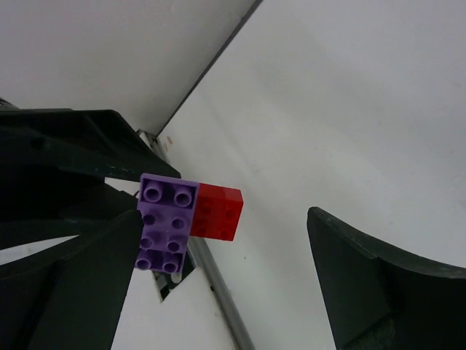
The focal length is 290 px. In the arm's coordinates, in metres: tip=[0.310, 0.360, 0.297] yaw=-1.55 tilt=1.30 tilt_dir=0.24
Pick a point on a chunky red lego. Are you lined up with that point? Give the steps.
Chunky red lego: pixel (219, 204)
Going straight down, the gripper lands at: (369, 252)
Error right in the picture ≈ -0.010 m
Error up in the picture ≈ 0.008 m
Picture right, in the arm's axes = (cos(yaw), sin(yaw)) = (cos(-1.55), sin(-1.55)) = (0.021, -1.000)
Picture up, in the arm's axes = (-sin(yaw), cos(yaw)) = (1.000, 0.021)
Move = error right × picture right + error up × picture up = -0.010 × (0.021, -1.000) + 0.008 × (1.000, 0.021) = (0.008, 0.010) m
New position = tip + move = (0.310, 0.360) + (0.008, 0.010) = (0.318, 0.370) m
Distance to move = √(0.008² + 0.010²) = 0.013 m
Lined up (within 0.02 m)? 0.013 < 0.02, so yes
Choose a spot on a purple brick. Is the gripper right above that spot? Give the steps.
Purple brick: pixel (167, 198)
Going straight down, the gripper lands at: (369, 252)
Error right in the picture ≈ -0.028 m
Error up in the picture ≈ 0.010 m
Picture right, in the arm's axes = (cos(yaw), sin(yaw)) = (cos(-1.55), sin(-1.55)) = (0.021, -1.000)
Picture up, in the arm's axes = (-sin(yaw), cos(yaw)) = (1.000, 0.021)
Move = error right × picture right + error up × picture up = -0.028 × (0.021, -1.000) + 0.010 × (1.000, 0.021) = (0.009, 0.028) m
New position = tip + move = (0.310, 0.360) + (0.009, 0.028) = (0.319, 0.388) m
Distance to move = √(0.009² + 0.028²) = 0.029 m
Lined up (within 0.02 m)? 0.029 ≥ 0.02, so no
